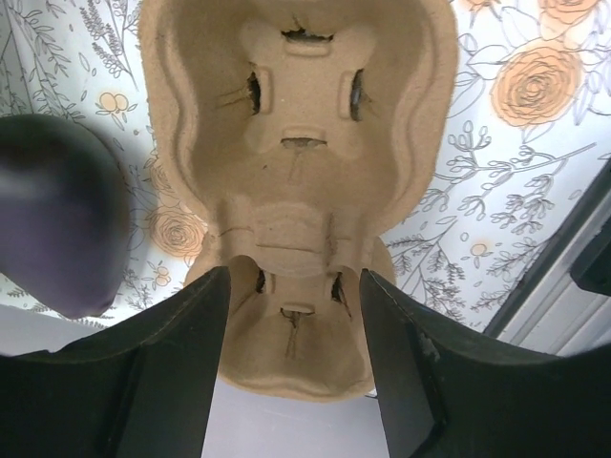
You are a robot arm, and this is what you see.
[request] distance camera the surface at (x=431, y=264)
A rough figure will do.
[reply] Roughly 24 cm from the viewpoint.
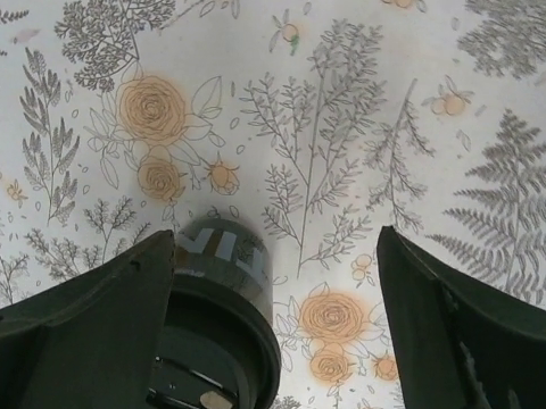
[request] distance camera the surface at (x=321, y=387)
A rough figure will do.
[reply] Roughly 32 cm from the viewpoint.
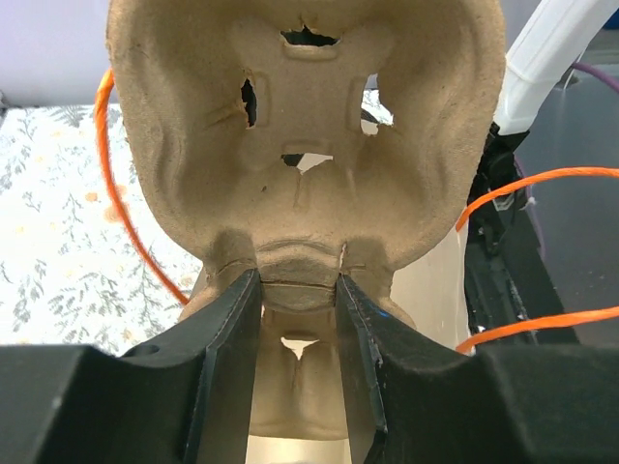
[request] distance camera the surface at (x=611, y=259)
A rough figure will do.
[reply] Roughly 53 cm from the viewpoint.
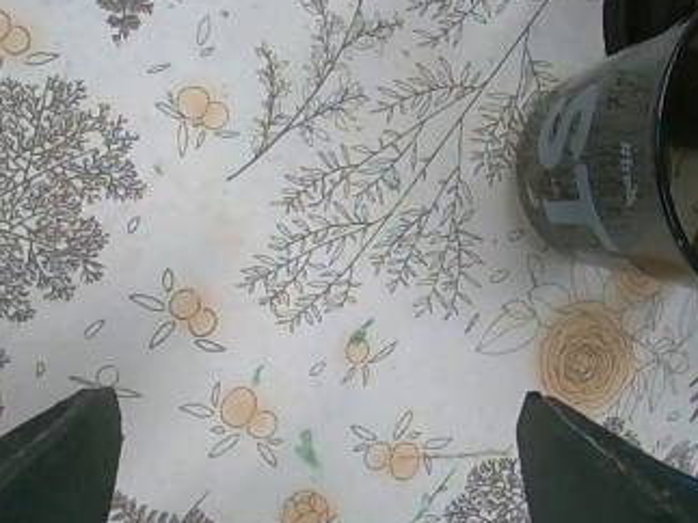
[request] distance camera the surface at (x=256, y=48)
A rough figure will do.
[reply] Roughly 26 cm from the viewpoint.
